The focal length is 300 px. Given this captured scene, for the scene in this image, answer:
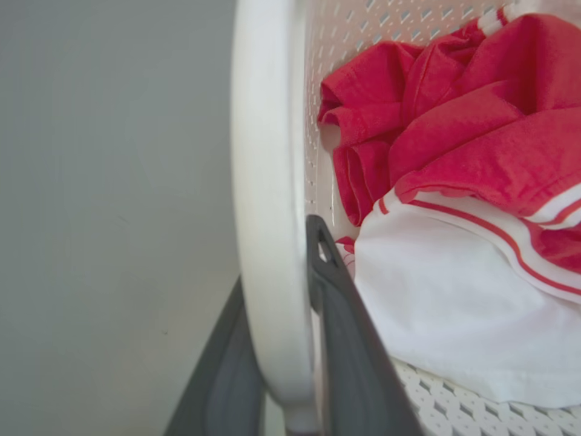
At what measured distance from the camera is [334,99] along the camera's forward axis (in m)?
0.175

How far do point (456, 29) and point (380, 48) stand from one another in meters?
0.042

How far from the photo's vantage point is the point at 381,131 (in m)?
0.173

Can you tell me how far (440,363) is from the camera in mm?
153

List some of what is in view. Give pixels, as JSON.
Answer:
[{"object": "white handle", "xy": [260, 151]}]

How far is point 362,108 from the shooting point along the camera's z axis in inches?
6.69

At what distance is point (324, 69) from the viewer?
17.2 cm

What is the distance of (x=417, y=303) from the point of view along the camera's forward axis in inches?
6.02

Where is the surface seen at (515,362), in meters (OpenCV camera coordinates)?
(0.113, 0.073, 0.147)

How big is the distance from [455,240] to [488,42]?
0.339ft

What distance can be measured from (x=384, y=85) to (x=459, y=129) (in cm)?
5.4

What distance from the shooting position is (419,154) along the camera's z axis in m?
0.155

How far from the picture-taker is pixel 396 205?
0.153m

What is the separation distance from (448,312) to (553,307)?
50 millimetres

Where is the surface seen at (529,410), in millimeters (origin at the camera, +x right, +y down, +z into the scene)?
(115, 93, 138)
